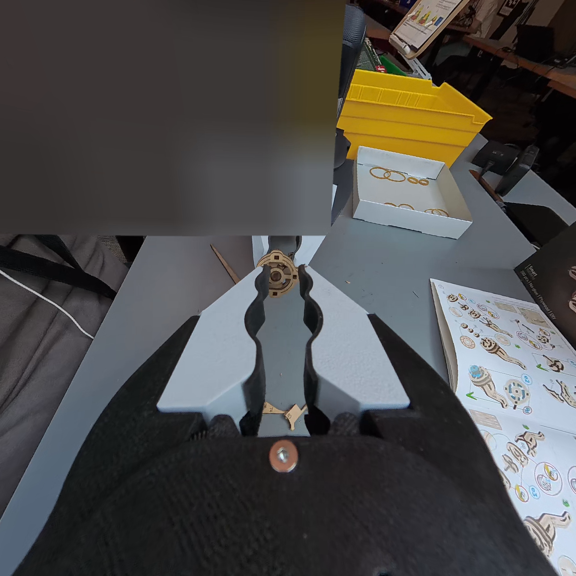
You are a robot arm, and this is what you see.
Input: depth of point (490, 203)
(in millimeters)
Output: 453 millimeters.
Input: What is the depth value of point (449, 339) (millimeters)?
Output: 262 millimeters.
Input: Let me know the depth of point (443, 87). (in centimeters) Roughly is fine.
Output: 55 centimeters.
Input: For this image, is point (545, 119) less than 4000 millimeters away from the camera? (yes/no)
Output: Yes.
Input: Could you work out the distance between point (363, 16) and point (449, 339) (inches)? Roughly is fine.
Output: 11 inches.
